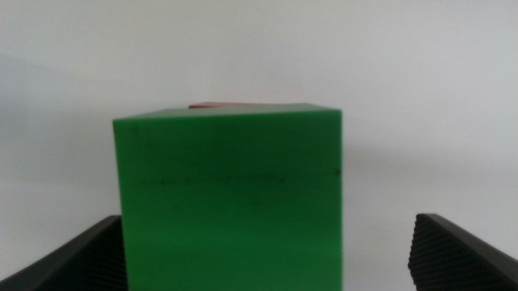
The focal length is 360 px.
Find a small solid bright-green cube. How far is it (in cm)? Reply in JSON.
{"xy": [231, 169], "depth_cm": 8.4}
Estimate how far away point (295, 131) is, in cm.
8.6
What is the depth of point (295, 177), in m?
0.086
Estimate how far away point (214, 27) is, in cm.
16.7
